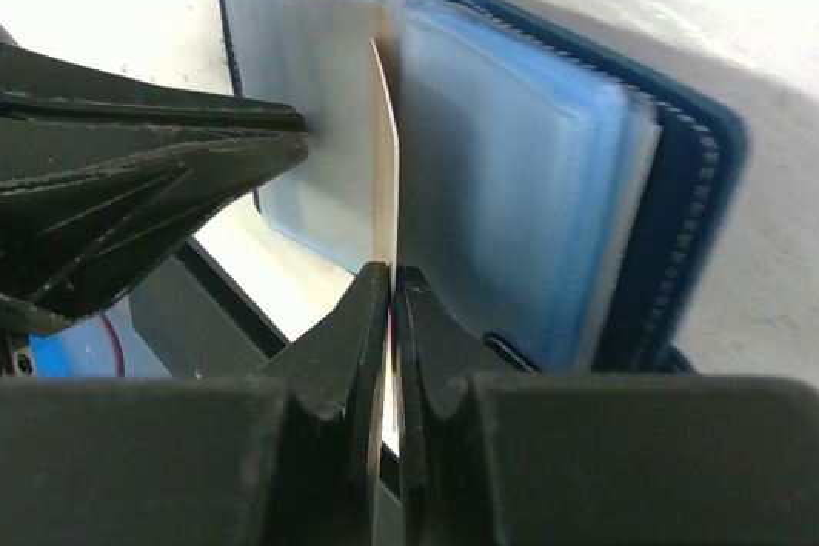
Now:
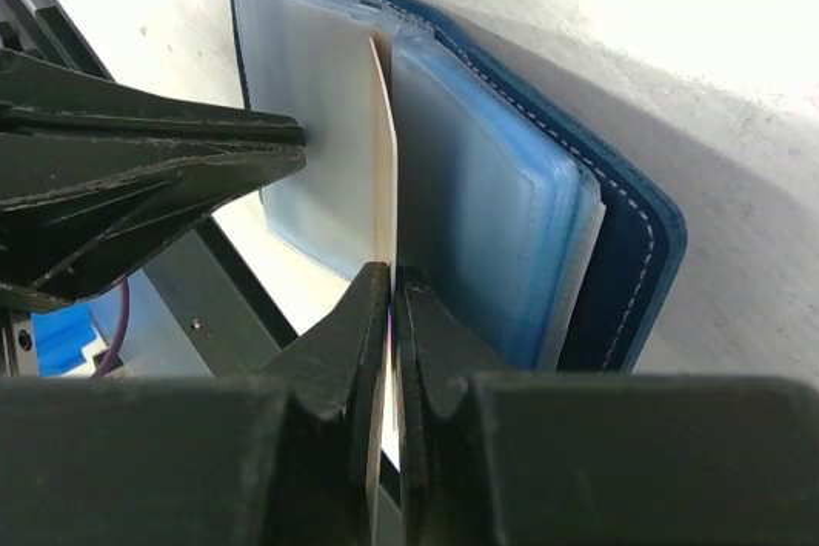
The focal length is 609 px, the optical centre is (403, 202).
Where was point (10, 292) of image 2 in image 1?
[7, 306]
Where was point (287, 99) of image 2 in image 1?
[283, 91]
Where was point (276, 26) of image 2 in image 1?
[267, 20]
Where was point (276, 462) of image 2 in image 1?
on the gripper
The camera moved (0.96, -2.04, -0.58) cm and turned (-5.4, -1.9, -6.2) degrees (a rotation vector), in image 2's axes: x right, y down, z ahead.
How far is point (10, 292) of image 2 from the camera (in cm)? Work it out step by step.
Same point in image 1: (7, 306)
Lens distortion: small
With the camera's turn undone = (7, 306) rotated by (5.4, 1.9, 6.2) degrees = (33, 205)
Shift in y = 205 - 292 = -87 px
Pixels from centre = 205 - 202 = 3 px
Depth = (focal length × move down - pixels from centre × move ahead) / shift = (609 × (-2.04) - 3 × (-0.58)) / (-87) = (-1242.36 - (-1.74)) / (-87) = -1240.62 / (-87) = 14.3 cm
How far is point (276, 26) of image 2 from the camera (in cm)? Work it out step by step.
Same point in image 1: (267, 20)
Lens distortion: small
With the camera's turn undone = (267, 20) rotated by (5.4, 1.9, 6.2) degrees = (308, -56)
Shift in y = -56 - 26 = -82 px
Pixels from centre = -56 - 202 = -258 px
Depth = (focal length × move down - pixels from centre × move ahead) / shift = (609 × (-2.04) - (-258) × (-0.58)) / (-82) = (-1242.36 - 149.64) / (-82) = -1392 / (-82) = 17.0 cm
